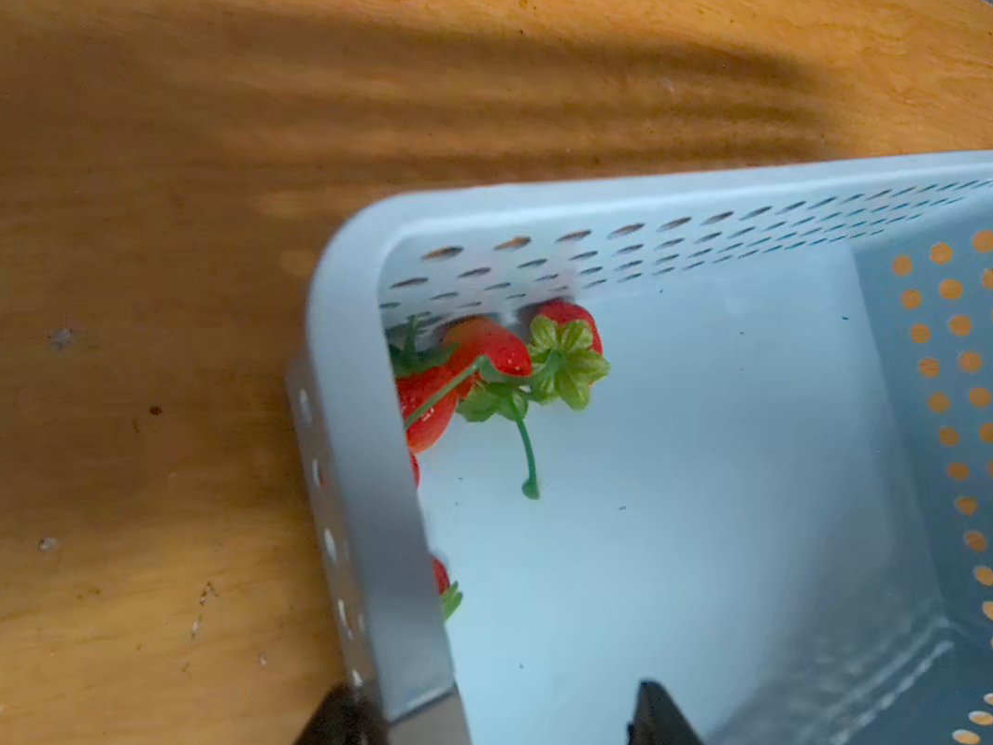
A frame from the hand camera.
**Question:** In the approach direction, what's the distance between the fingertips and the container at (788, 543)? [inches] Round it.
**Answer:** Approximately 5 in

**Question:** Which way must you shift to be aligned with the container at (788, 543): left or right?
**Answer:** Right

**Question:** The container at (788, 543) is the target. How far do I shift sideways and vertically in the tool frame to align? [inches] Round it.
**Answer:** 5 in right; 4 in down

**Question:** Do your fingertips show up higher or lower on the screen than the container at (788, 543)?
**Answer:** Lower

